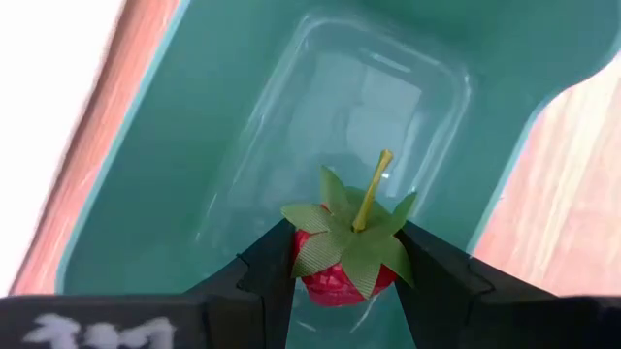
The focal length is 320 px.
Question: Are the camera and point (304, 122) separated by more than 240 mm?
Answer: No

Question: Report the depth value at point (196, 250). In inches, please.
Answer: 5.4 in

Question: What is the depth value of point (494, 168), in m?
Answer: 0.108 m

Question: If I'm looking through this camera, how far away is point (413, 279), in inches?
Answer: 3.2 in

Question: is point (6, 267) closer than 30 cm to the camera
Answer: Yes

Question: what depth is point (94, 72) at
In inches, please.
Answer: 5.5 in

